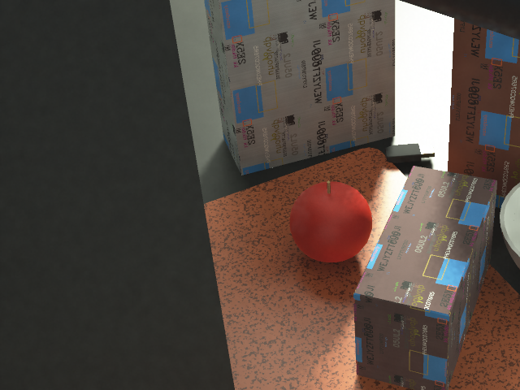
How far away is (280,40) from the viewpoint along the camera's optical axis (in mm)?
753

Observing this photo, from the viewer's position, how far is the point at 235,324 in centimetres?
68.5

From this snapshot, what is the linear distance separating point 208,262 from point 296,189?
0.268 metres

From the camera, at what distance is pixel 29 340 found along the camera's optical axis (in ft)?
1.750

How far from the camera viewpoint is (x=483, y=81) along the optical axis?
0.694 m

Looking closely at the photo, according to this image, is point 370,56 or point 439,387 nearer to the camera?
point 439,387

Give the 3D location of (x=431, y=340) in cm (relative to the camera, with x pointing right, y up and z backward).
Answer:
(10.6, -9.0, -58.7)

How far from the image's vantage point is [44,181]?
47.3cm

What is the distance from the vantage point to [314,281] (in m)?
0.711

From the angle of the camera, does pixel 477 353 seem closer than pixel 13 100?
No

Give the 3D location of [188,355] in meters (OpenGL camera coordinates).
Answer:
(-0.044, -0.099, -0.581)

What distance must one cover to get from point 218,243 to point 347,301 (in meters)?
0.121

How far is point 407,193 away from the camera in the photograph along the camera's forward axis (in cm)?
65.8

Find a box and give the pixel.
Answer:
(424,279)

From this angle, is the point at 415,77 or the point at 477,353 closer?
the point at 477,353

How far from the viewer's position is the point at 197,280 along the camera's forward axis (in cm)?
54.6

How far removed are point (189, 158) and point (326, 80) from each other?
320 mm

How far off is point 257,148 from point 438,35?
0.279m
